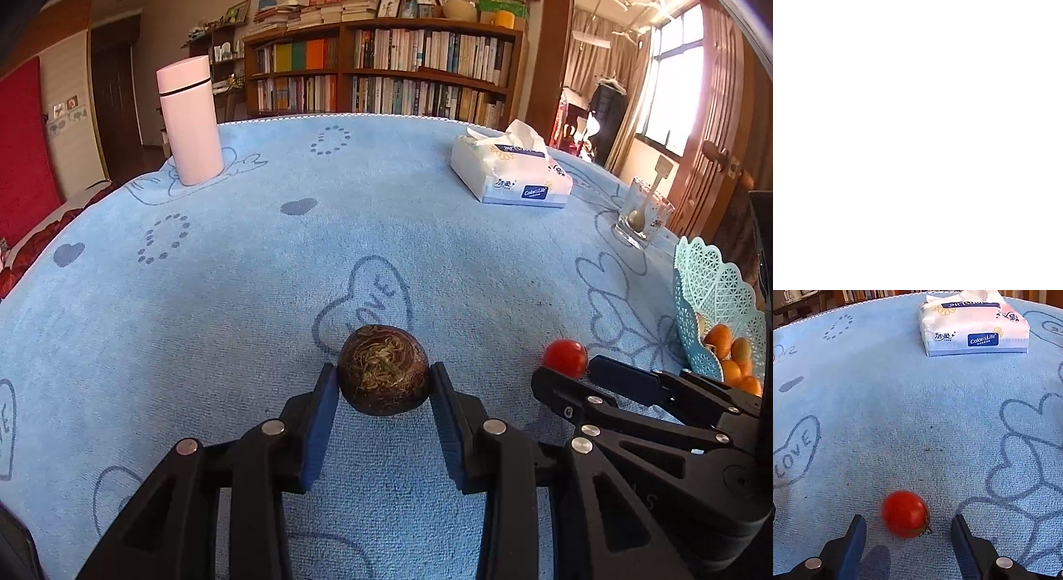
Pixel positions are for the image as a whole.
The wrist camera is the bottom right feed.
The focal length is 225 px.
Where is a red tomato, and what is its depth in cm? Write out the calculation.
Location: (906, 514)
Opposite edges: (903, 490), (907, 539)
Size in the image = √((907 − 903)² + (539 − 490)²) = 49 px
Real size ≈ 2.7 cm
Depth = focal length × real size / size in the image = 225 × 2.7 / 49 = 12.4 cm
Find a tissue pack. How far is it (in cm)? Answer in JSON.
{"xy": [973, 326], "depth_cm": 20.0}
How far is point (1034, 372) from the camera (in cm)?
19.1
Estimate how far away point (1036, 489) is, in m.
0.127
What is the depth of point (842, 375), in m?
0.239
